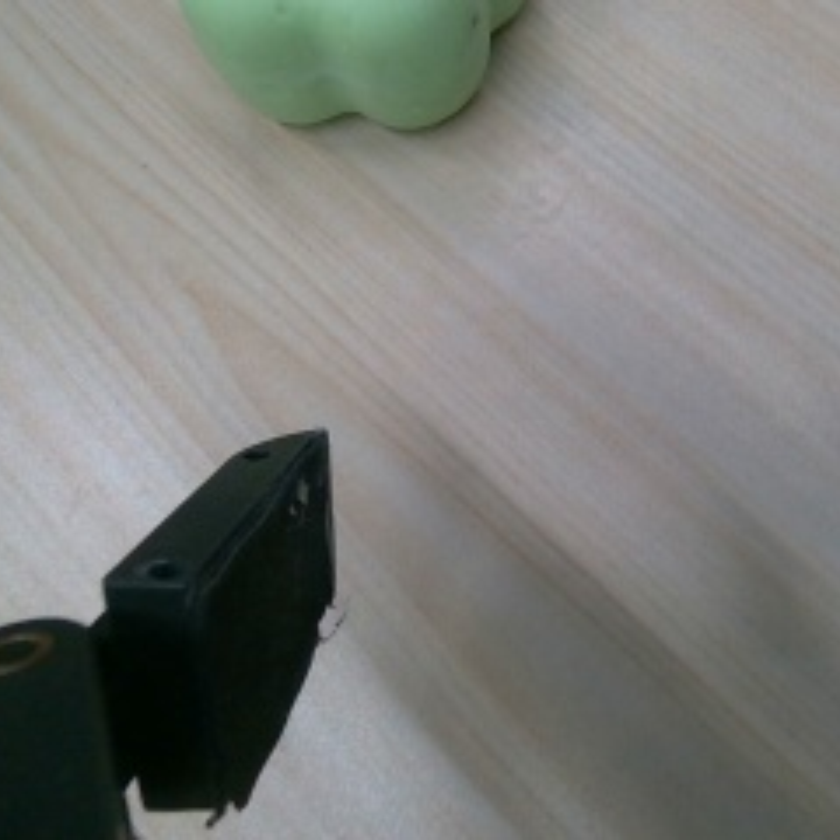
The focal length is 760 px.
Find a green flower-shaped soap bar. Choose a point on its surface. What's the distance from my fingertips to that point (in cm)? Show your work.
Where the fingertips would meet: at (584, 463), depth ≈ 11.2 cm
Green flower-shaped soap bar: at (320, 61), depth ≈ 13.0 cm
Forward = object depth − fingertip depth = 13.0 − 11.2 = 1.8 cm
Right of the fingertips ≈ -4.4 cm
Down from the fingertips ≈ -6.8 cm
Straight-line distance = √(forward² + right² + down²) = √(1.8² + (-4.4)² + (-6.8)²) = 8.3 cm
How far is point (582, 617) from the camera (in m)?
0.12
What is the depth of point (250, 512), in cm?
7.3
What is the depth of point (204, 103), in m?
0.15
